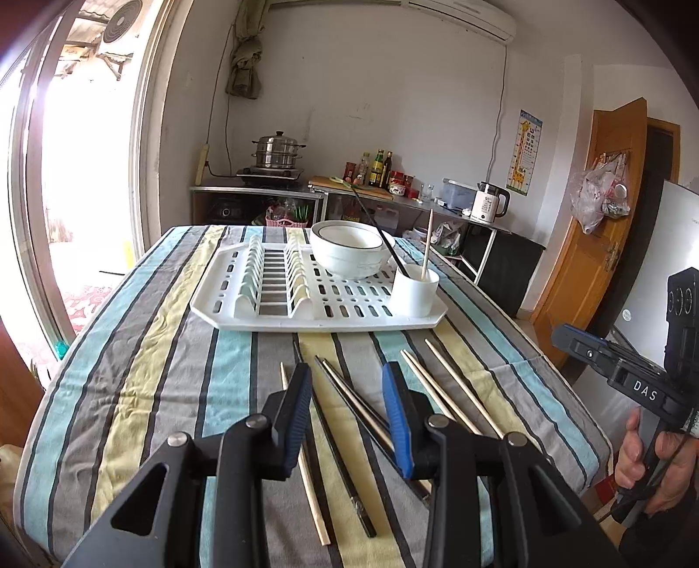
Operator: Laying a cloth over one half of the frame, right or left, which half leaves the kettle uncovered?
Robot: left
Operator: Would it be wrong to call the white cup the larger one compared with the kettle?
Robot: yes
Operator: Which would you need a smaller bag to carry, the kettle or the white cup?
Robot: the white cup
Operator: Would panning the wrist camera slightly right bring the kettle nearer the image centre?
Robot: yes
